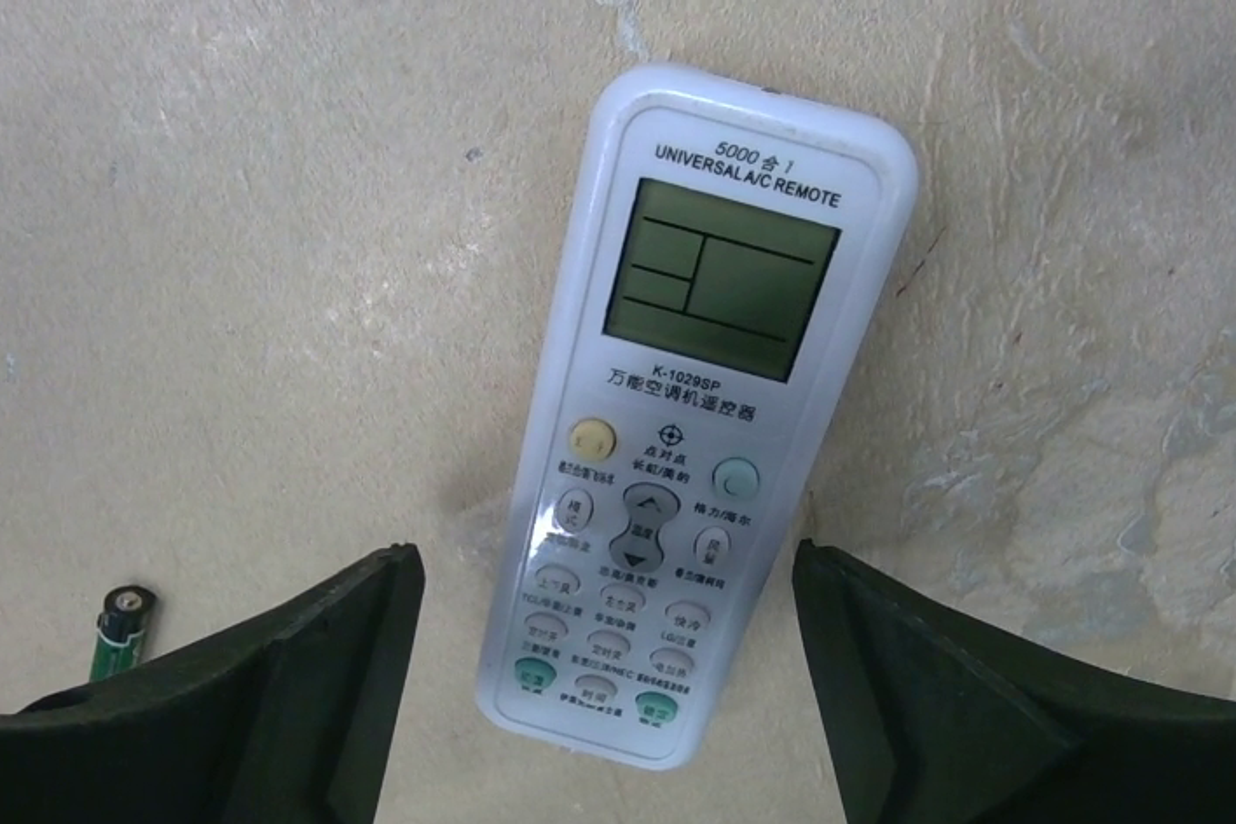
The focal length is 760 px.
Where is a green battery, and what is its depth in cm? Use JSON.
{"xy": [123, 620], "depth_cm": 17.8}
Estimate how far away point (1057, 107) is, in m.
0.120
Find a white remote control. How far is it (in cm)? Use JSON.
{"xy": [744, 196], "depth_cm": 11.1}
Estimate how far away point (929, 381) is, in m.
0.140
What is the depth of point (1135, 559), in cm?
14.8
